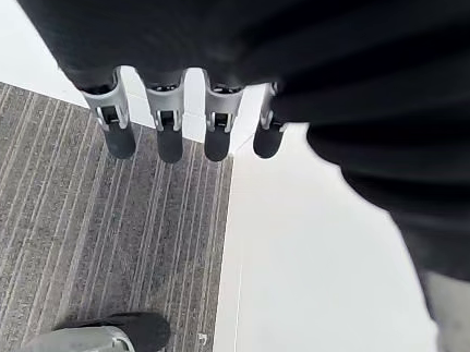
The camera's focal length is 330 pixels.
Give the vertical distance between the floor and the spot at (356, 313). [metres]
0.346 m

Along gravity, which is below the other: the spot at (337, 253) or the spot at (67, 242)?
The spot at (67, 242)

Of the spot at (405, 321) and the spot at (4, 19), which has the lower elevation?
The spot at (4, 19)

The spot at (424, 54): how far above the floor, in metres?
0.609 m

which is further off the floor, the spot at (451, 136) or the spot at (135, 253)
The spot at (451, 136)

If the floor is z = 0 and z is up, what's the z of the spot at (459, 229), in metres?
0.590 m

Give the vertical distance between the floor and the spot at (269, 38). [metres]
0.593 m

